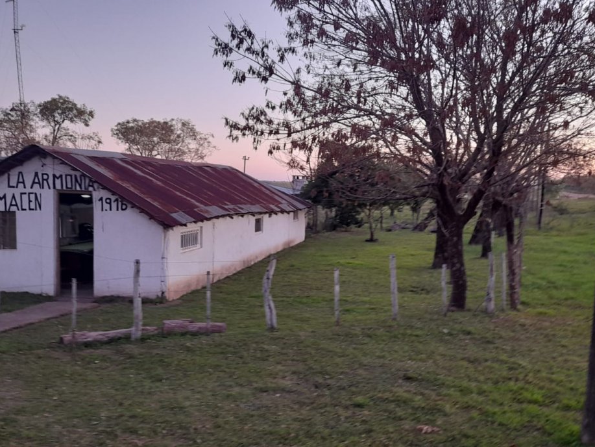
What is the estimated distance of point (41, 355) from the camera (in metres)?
8.01

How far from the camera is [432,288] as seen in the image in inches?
620

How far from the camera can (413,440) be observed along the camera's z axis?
202 inches

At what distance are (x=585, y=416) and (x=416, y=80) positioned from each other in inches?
255

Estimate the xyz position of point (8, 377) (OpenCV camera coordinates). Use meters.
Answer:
(-3.44, 1.83, 6.99)

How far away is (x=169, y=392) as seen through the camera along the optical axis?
6436 mm

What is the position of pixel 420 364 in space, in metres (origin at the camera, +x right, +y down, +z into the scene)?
(1.60, 1.83, 7.56)

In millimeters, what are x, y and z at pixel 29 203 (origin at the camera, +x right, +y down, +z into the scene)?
(-6798, -502, 14885)

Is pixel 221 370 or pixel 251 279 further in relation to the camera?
pixel 251 279

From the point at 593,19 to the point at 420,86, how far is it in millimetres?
2809

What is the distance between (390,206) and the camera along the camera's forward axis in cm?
1370

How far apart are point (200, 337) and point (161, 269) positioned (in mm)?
5233

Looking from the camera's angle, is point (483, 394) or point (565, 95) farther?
point (565, 95)

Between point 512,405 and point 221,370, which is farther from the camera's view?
point 221,370

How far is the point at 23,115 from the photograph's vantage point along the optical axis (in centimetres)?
4093

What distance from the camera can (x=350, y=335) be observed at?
9.16 m

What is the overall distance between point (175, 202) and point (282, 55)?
675cm

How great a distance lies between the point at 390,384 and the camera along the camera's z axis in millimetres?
6697

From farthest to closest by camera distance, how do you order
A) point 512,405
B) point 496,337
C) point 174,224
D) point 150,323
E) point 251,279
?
point 251,279
point 174,224
point 150,323
point 496,337
point 512,405

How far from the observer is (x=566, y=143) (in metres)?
10.1

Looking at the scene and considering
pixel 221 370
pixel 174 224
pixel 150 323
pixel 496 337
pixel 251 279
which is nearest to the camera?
pixel 221 370

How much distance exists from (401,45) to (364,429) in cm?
711

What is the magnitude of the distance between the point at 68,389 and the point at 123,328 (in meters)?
4.26
